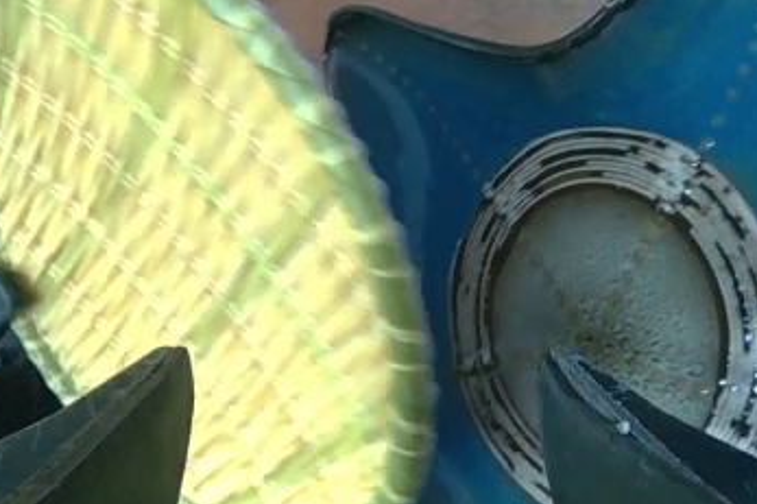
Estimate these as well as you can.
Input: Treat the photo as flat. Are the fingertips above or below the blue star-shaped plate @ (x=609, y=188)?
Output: below
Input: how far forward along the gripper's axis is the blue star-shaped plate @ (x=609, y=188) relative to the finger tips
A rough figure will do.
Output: around 7 centimeters
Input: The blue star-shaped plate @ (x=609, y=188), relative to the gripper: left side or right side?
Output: right
